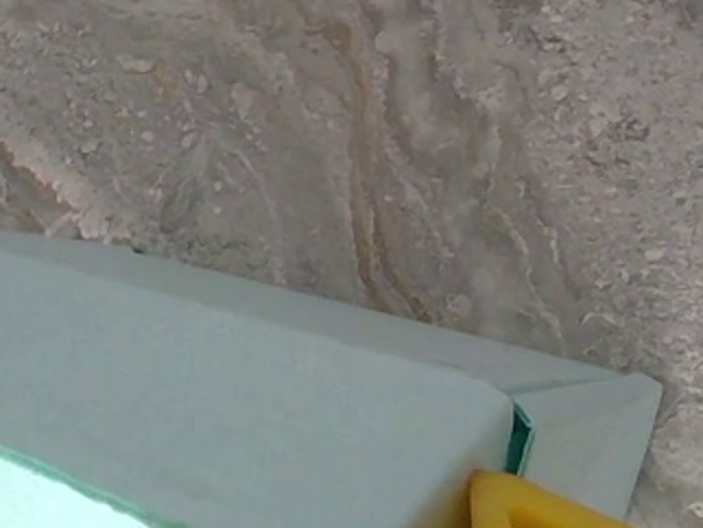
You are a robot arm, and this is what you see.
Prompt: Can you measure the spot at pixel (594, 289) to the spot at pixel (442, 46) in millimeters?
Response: 75

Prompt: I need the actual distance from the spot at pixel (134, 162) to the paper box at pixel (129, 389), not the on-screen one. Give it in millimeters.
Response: 177

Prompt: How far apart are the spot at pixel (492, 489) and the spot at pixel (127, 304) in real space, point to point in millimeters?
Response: 56

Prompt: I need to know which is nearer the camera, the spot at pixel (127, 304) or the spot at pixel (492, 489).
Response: spot at pixel (492, 489)

